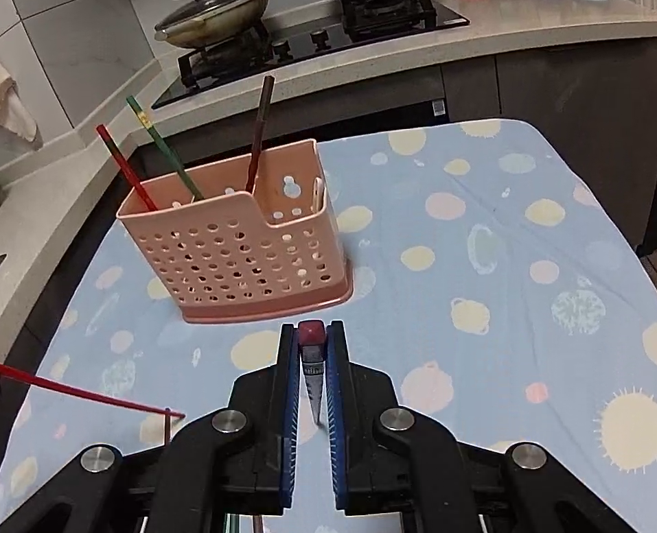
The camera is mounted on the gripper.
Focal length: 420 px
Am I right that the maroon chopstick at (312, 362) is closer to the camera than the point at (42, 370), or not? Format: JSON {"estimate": true}
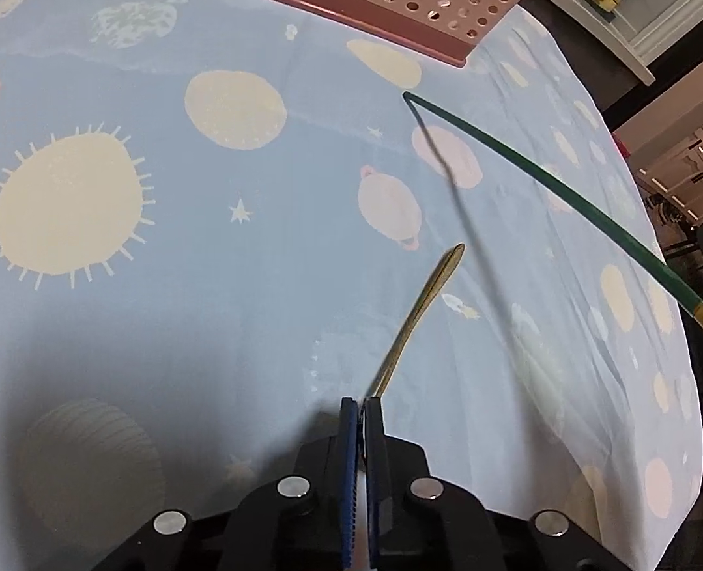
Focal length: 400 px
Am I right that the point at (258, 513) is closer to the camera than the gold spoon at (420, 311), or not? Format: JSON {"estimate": true}
